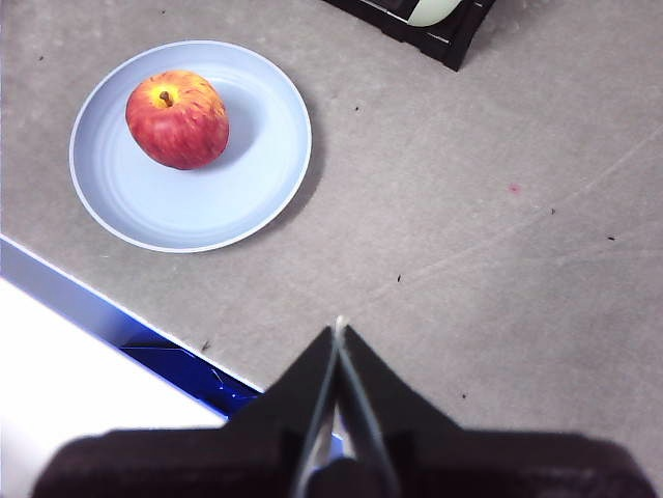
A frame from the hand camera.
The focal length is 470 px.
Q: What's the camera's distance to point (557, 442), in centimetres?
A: Its depth is about 6 cm.
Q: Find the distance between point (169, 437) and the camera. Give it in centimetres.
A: It's 6 cm away.
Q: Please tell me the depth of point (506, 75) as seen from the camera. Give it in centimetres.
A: Its depth is about 45 cm.
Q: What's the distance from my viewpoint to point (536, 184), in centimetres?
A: I'd say 41 cm.
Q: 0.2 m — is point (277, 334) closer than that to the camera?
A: No
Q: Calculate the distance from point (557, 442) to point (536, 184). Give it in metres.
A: My estimate is 0.39 m.
